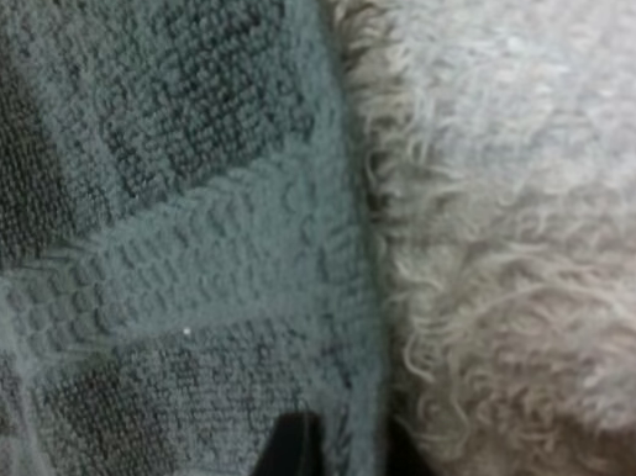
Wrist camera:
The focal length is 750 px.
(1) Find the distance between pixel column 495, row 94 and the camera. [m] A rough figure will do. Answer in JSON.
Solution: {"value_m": 0.09}
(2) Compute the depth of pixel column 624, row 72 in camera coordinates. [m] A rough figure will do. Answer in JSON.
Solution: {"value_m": 0.08}
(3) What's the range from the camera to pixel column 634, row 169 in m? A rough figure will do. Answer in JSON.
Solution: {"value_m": 0.08}
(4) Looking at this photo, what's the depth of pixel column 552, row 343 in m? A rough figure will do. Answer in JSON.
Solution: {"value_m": 0.09}
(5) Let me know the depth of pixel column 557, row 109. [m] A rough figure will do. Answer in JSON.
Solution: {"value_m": 0.08}
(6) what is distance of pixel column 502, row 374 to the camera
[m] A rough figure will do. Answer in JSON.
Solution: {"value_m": 0.09}
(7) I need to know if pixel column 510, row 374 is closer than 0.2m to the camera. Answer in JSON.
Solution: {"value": true}
